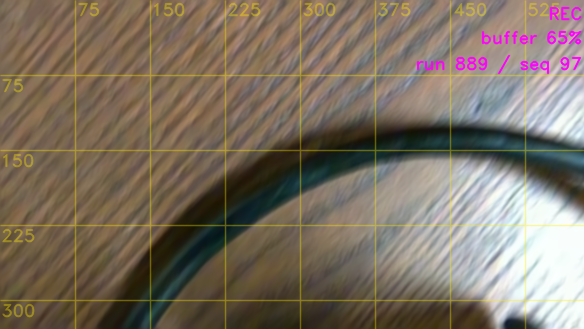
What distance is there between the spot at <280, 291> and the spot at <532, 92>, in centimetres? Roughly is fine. 6 cm
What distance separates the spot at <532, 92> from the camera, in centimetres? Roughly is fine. 10 cm
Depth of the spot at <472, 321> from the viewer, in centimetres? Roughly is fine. 10 cm
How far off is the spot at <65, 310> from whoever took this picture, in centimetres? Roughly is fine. 9 cm
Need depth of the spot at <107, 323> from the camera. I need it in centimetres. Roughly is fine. 9 cm
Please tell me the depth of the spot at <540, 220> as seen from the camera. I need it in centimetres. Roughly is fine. 10 cm
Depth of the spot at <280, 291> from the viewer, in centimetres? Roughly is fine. 10 cm
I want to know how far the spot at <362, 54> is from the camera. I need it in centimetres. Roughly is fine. 10 cm
